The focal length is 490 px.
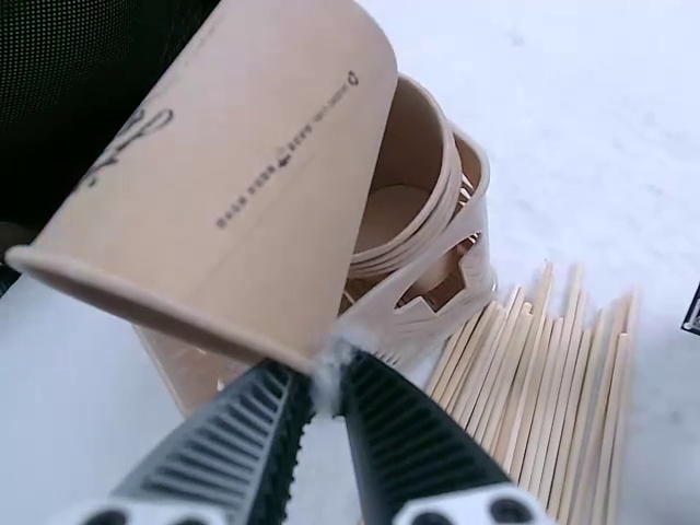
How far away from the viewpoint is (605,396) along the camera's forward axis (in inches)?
11.41

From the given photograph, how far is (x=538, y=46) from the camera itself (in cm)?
36.8

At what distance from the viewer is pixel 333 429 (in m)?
0.329

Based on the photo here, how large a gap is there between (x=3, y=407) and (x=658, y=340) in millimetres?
487

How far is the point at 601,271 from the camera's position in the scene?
1.023ft

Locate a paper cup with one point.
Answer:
[230, 186]

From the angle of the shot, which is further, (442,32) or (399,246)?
(442,32)

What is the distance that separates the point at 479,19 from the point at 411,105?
0.249m

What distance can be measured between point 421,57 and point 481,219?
23.9 cm

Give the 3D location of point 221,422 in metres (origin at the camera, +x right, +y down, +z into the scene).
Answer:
(-0.025, 0.031, 0.095)

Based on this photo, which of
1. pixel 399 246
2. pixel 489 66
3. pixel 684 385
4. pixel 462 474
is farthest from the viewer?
pixel 489 66

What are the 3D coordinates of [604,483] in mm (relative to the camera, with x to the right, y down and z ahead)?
(142, 123, 278)

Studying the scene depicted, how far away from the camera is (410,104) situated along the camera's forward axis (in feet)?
0.624

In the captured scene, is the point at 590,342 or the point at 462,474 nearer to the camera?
the point at 462,474

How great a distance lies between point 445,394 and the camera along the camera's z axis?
315 mm

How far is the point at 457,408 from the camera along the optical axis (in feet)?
1.017

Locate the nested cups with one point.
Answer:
(407, 191)

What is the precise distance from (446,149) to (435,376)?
187 mm

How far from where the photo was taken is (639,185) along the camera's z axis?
0.320 m
